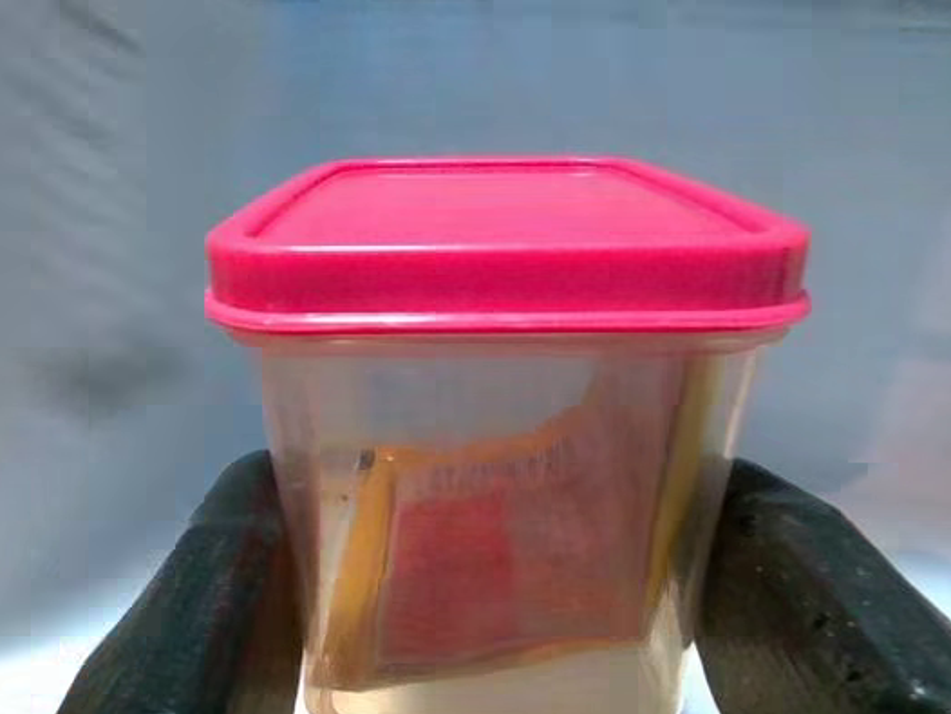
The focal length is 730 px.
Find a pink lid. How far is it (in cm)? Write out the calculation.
Pixel: (508, 237)
Edges: (206, 249), (808, 243)
Size in the image = sqrt((808 - 206)**2 + (249 - 243)**2) = 602 px
Actual size ~ 5.6 cm
Depth = focal length * actual size / size in the image = 730 * 5.6 / 602 = 6.8 cm
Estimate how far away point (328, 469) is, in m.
0.075
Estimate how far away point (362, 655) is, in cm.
9.3
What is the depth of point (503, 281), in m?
0.063
